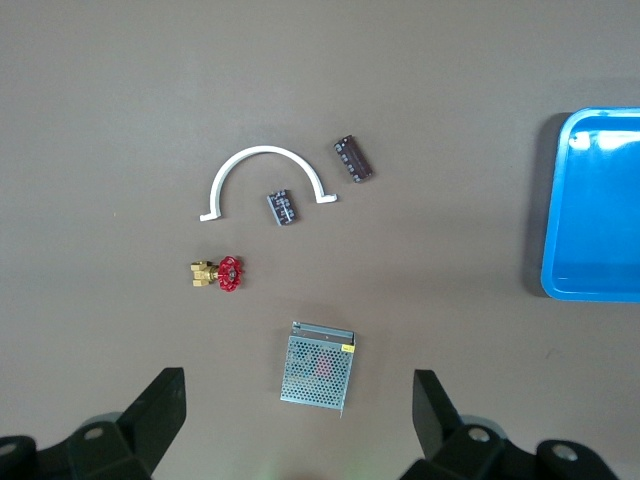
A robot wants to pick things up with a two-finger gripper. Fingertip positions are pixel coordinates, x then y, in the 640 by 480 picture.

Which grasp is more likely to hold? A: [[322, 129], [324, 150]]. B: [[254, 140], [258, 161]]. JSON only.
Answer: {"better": "B", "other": "misses"}

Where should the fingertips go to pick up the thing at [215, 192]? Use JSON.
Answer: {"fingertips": [[257, 139], [261, 160]]}

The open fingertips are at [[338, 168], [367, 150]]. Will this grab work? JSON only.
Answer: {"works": true}

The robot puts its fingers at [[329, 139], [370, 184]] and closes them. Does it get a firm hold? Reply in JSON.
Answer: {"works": true}

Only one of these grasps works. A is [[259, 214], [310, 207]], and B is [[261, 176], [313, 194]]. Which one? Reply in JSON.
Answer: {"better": "A", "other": "slips"}

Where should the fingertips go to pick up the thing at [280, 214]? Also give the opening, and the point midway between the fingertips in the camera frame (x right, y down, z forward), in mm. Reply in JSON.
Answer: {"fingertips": [[268, 213], [298, 201]], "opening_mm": 48, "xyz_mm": [-58, -54, 568]}

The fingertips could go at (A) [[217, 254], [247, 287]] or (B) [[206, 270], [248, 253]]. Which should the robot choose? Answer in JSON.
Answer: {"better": "A", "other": "blocked"}

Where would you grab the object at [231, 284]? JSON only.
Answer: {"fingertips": [[217, 256], [246, 286]]}

